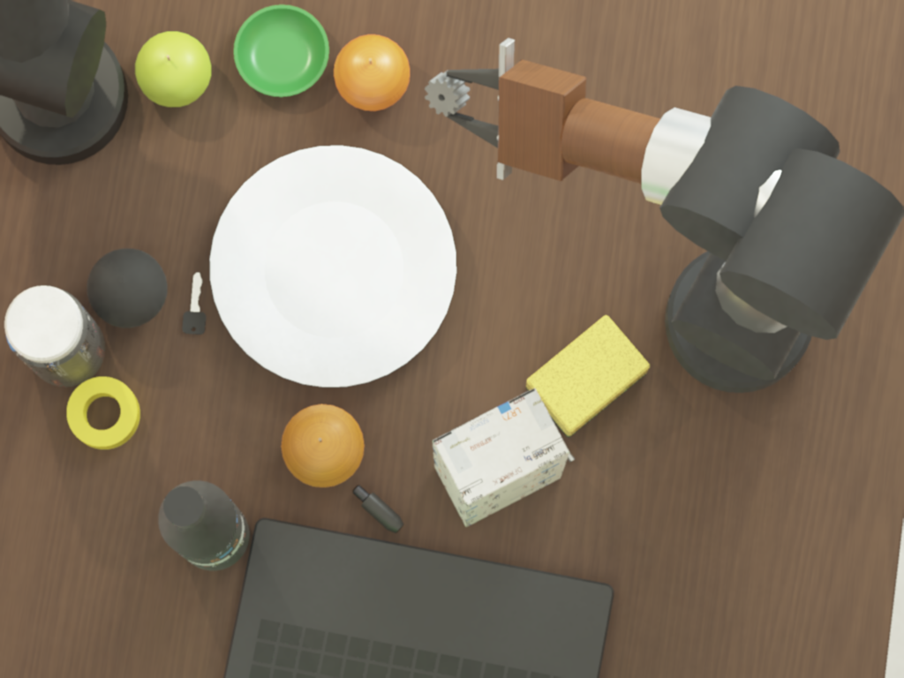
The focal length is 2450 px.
### How far away from the viewer does the sponge at pixel (588, 375) sit in feet? Round it. Answer in JSON.
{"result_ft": 7}

### If I'm looking through this camera, how far away is the ball at pixel (126, 288) in feet? Round it. Answer in JSON.
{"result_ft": 7}

### how far is it the point at (719, 402) to the plug at pixel (379, 509)
Report lengths in feet. Round it. Answer in JSON.
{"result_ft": 1}

### Report the depth value at the plug at pixel (379, 509). Report lengths in feet. Round it. Answer in JSON.
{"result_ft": 7}

### In this photo, does the point at (83, 529) lie less than 3.3 feet from the point the shot was taken from? Answer in JSON.
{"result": false}

